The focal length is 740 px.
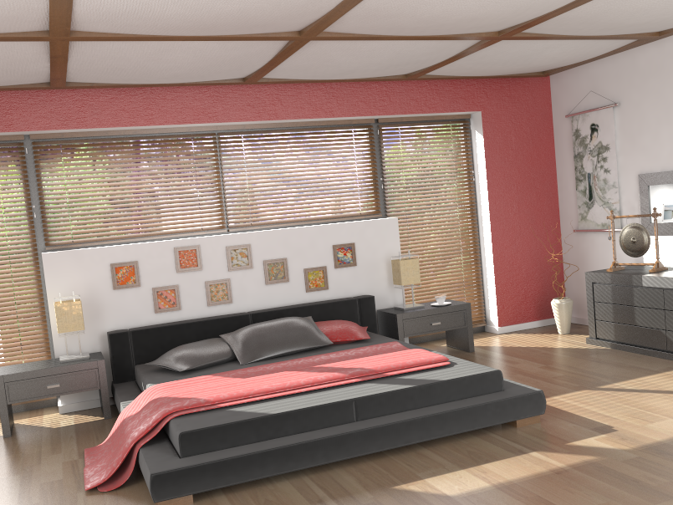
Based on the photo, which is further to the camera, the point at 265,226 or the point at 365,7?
the point at 265,226

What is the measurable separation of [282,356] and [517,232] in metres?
2.93

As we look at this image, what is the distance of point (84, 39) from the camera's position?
4119 millimetres

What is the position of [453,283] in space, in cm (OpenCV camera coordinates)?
(111, 30, 702)

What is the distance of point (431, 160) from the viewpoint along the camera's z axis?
6.99 m

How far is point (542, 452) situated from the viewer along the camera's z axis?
367 cm

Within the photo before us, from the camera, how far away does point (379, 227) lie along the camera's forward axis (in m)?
6.44

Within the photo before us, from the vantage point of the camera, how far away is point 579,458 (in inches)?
139

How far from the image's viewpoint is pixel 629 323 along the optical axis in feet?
18.7

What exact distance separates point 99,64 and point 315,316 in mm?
2530

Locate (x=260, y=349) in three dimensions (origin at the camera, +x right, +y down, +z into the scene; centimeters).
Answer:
(-53, 68, 521)

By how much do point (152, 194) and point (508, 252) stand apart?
130 inches

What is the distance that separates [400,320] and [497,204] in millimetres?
1703

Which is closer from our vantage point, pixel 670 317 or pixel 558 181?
pixel 670 317

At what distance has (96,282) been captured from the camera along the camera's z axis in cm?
562

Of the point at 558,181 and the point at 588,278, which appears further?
the point at 558,181

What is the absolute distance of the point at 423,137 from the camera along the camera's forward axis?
22.8 ft

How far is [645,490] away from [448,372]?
1.40m

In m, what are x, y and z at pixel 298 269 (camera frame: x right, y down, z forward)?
(-0.32, 0.14, 6.19)

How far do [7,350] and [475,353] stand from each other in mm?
3717

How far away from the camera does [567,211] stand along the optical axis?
7.12 metres

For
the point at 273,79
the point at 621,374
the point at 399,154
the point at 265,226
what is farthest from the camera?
the point at 399,154

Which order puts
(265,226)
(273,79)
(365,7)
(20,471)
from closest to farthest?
(365,7)
(20,471)
(273,79)
(265,226)
